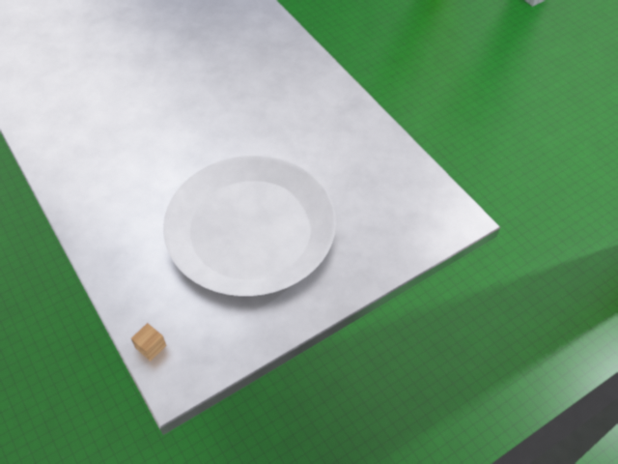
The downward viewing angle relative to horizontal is 55 deg.
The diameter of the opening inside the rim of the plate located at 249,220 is 26.4 centimeters.
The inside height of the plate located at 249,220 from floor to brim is 1.9 centimeters.
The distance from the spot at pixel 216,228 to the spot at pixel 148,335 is 21.7 centimeters.
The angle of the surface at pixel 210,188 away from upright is 64 deg.
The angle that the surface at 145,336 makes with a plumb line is 90 deg.
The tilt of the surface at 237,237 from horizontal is 0 deg.
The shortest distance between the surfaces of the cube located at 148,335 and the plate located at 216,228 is 9.2 centimeters.
